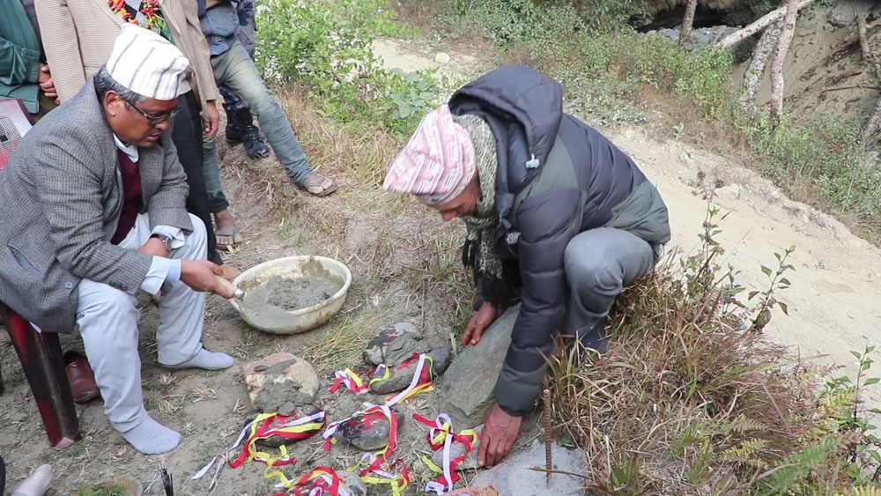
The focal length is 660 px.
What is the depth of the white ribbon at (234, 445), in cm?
261.7
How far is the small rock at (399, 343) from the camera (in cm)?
294.3
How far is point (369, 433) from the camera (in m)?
2.559
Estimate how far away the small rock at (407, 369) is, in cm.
284.2
